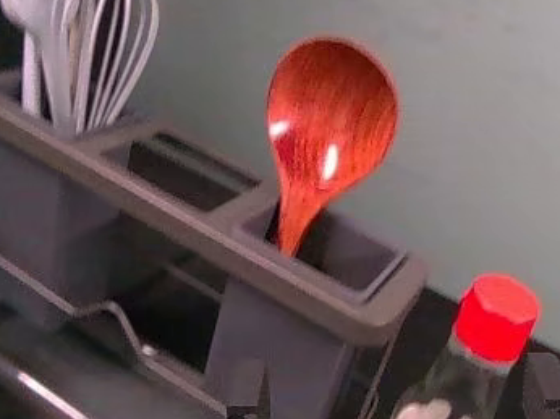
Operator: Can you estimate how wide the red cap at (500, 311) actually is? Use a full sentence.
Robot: Edge to edge, the red cap at (500, 311) spans 1.2 inches.
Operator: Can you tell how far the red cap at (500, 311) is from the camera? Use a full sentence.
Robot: The distance from the camera to the red cap at (500, 311) comes out to 10.2 inches.
